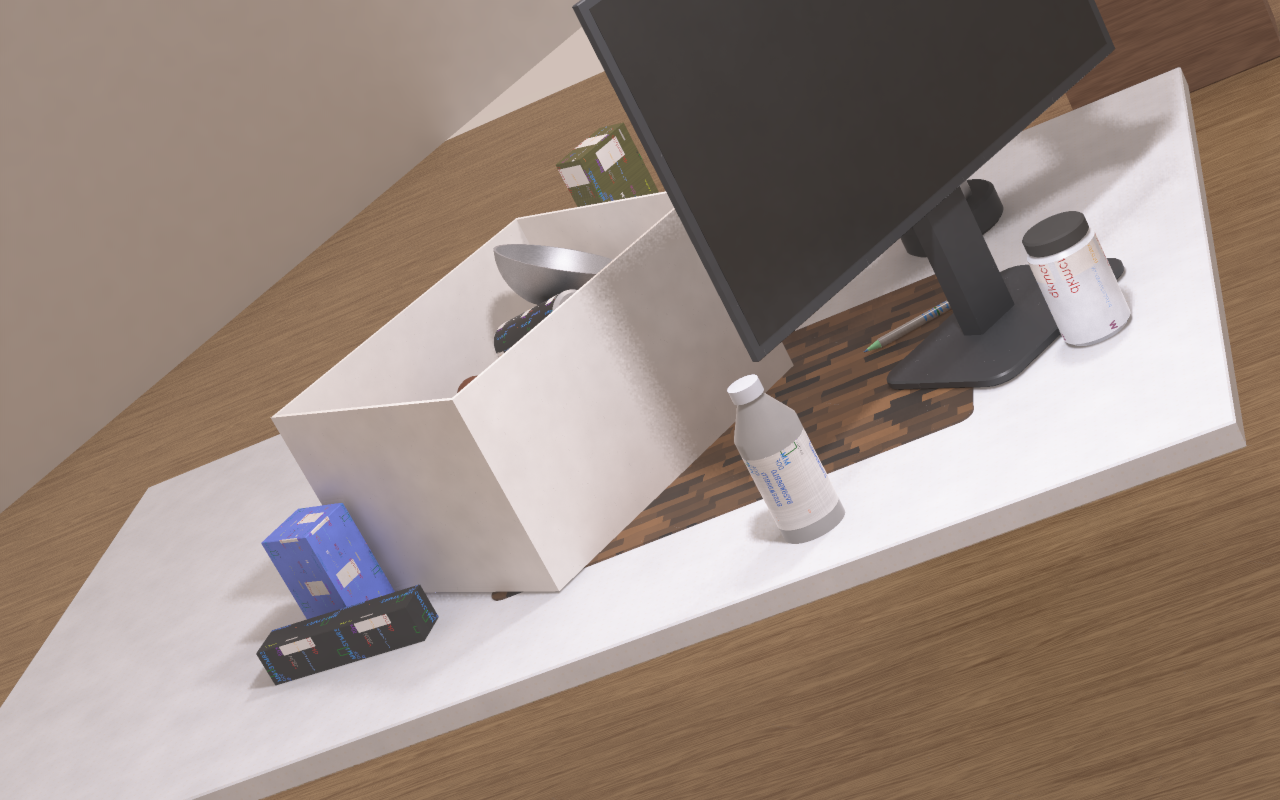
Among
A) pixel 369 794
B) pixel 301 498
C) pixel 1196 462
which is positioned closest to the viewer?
pixel 1196 462

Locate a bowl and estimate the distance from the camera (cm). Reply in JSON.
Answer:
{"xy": [537, 274], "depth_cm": 262.6}

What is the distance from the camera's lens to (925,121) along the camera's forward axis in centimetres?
245.0

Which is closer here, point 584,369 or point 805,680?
point 584,369

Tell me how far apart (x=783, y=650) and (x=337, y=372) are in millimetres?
1188

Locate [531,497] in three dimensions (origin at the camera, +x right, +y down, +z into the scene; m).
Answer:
(-0.103, 0.093, 2.449)

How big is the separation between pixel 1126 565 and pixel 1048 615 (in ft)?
0.42

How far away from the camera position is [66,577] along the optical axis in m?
5.51

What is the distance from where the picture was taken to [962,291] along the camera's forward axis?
2.49 m

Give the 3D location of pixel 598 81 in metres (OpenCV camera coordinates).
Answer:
(-0.117, -0.897, 7.244)

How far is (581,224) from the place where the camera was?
2777mm

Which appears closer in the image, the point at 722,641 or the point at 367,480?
the point at 367,480

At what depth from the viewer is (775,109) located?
2.33m

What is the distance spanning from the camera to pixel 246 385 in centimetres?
618.1

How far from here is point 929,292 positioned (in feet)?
8.86

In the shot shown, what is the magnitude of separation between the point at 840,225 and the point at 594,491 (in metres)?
0.36

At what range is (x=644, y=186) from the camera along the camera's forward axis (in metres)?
3.08

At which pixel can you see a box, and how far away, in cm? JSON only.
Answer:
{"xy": [348, 635], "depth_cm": 253.9}

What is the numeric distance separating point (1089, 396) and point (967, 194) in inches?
21.49
